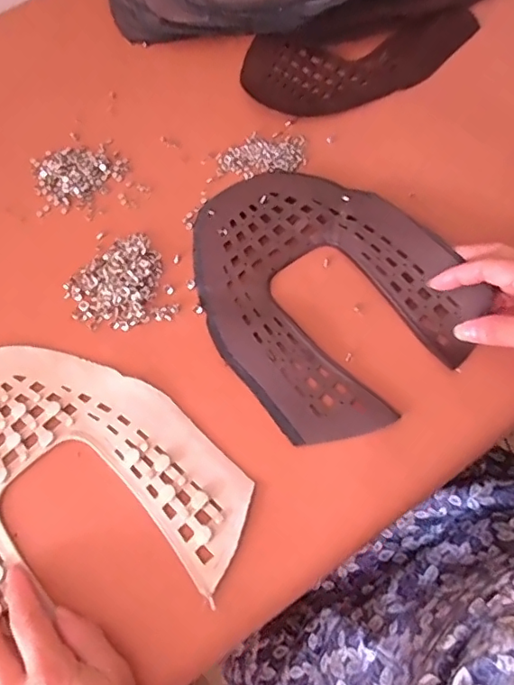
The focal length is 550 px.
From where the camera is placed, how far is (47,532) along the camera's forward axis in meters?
0.369

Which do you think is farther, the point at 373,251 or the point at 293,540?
the point at 373,251

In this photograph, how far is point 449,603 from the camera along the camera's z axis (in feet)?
1.230

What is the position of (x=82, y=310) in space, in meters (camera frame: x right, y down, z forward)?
(-0.142, -0.026, 0.445)

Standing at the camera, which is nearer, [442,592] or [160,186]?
[442,592]

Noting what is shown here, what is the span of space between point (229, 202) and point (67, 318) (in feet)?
0.556

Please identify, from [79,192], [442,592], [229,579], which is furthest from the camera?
[79,192]

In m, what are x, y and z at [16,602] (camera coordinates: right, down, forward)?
(-0.143, 0.155, 0.326)

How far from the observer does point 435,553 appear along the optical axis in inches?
18.94

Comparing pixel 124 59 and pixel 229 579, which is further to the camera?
pixel 124 59

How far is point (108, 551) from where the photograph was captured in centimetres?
36.3

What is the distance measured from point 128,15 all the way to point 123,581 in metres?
0.548

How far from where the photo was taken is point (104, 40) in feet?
1.909

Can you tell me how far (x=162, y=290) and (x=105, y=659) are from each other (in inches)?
10.30

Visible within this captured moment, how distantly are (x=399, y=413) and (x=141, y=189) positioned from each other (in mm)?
302

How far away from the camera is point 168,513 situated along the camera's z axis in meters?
0.365

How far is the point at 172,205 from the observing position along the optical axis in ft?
1.609

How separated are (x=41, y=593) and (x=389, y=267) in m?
0.337

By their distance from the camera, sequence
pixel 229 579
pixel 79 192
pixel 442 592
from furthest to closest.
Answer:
pixel 79 192 > pixel 442 592 > pixel 229 579

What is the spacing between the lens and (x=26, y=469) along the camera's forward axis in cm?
38.7

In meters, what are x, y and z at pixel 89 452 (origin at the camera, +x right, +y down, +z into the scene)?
(-0.119, 0.079, 0.390)

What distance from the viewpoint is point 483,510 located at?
0.497 meters

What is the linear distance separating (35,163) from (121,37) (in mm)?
181
